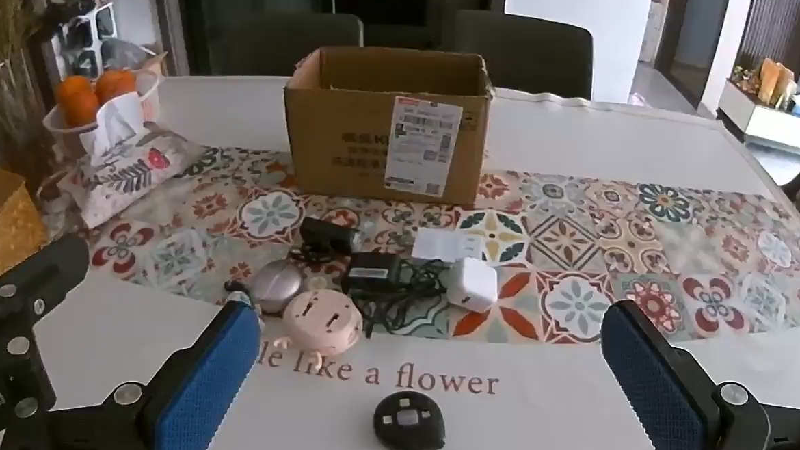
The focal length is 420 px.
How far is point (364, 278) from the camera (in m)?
0.40
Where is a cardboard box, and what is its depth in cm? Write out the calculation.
Position in the image: (380, 122)
Endpoints: (286, 115), (486, 131)
Size in the image = sqrt((486 - 286)^2 + (131 - 115)^2) = 201 px
Physical size ≈ 23.4 cm
Distance from the camera = focal length * physical size / size in the image = 420 * 23.4 / 201 = 48.9 cm
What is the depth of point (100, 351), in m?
0.32
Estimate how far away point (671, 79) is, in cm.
330.7
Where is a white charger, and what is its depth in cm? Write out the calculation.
Position in the image: (471, 282)
Endpoints: (467, 309), (480, 259)
Size in the image = sqrt((480 - 467)^2 + (309 - 259)^2) = 52 px
Physical size ≈ 5.2 cm
Distance from the camera = focal length * physical size / size in the image = 420 * 5.2 / 52 = 42.0 cm
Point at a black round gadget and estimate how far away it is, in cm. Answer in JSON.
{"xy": [407, 418], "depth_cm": 28.8}
